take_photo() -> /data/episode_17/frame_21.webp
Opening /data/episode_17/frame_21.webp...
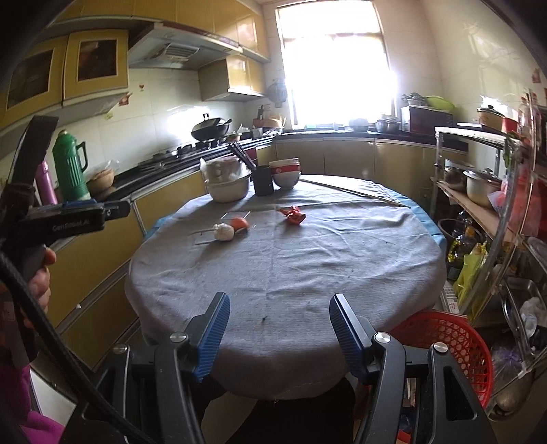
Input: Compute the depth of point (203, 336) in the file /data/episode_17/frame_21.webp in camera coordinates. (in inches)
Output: 3.2 inches.
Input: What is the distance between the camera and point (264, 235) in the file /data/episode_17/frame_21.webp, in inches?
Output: 20.0 inches.
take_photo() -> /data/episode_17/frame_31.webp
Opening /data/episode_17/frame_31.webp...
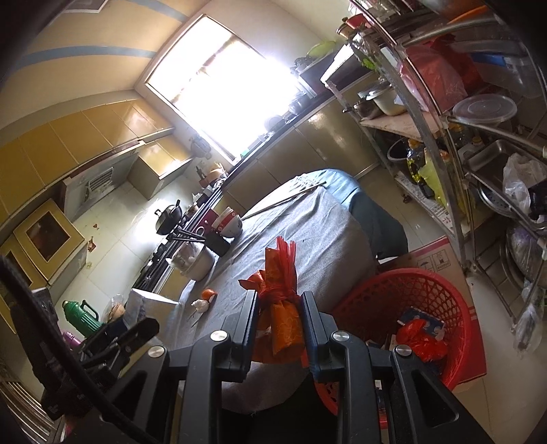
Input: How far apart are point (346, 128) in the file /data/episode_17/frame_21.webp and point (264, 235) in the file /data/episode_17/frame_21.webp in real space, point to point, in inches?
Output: 64.3 inches.
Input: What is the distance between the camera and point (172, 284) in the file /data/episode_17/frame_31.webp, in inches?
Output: 40.0 inches.
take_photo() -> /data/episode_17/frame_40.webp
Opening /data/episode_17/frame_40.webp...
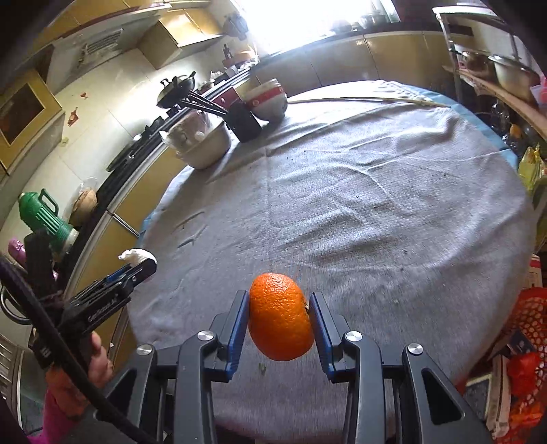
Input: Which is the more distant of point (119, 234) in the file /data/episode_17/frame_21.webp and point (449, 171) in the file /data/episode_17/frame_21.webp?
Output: Point (449, 171) in the file /data/episode_17/frame_21.webp.
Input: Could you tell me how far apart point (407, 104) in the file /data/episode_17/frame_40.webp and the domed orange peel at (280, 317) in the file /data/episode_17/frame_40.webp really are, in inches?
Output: 18.5 inches.
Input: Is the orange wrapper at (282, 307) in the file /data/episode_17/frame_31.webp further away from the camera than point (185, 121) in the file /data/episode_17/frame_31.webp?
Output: No.
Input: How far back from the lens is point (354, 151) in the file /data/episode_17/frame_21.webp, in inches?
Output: 60.1 inches.
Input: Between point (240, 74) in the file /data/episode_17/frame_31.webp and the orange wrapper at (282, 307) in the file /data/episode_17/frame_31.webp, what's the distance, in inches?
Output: 98.4 inches.
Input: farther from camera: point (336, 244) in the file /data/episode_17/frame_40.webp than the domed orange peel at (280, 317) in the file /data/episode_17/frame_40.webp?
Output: Yes.
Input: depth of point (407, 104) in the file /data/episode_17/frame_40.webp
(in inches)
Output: 12.1 inches.
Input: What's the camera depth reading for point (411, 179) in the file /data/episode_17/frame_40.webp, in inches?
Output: 8.5 inches.
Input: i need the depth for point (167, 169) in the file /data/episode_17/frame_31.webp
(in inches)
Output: 70.6 inches.
